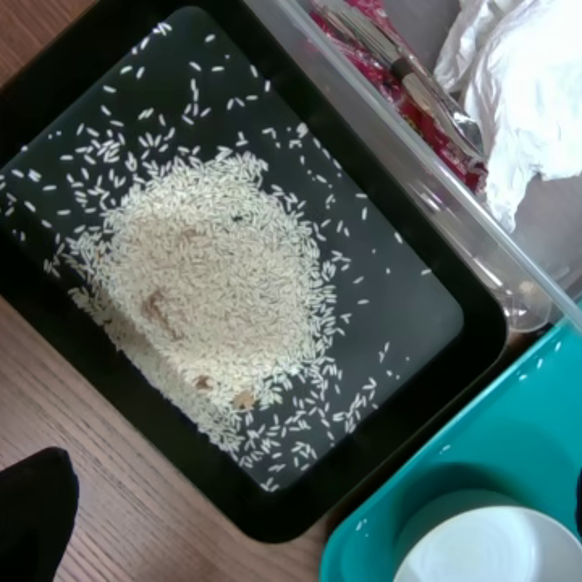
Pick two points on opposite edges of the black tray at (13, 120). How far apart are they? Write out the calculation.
True size ≈ 28.9 cm
Opposite edges: (37, 58), (398, 455)
Size in pixels = √((398 − 37)² + (455 − 58)²) = 537 px
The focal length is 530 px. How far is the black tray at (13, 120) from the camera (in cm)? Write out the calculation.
Distance = focal length × true size / size in pixels = 530 × 28.9 / 537 = 28.5 cm
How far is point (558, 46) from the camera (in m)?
0.280
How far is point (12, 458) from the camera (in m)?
0.311
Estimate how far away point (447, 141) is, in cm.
27.0
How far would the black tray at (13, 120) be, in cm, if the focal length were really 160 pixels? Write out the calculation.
Distance = focal length × true size / size in pixels = 160 × 28.9 / 537 = 8.6 cm
